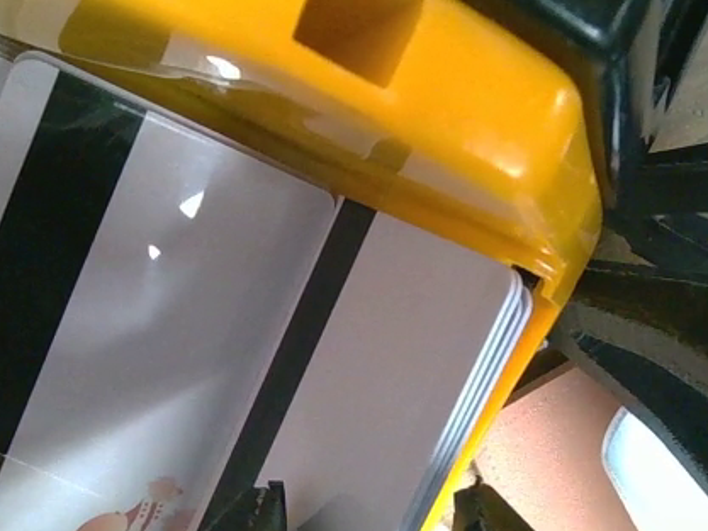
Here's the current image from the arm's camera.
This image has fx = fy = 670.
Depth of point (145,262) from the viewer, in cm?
10.6cm
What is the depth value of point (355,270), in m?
0.102m
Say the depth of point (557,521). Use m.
0.156m
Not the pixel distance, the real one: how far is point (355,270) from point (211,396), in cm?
3.5cm
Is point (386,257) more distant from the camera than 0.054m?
yes
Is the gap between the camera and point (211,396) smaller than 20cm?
yes
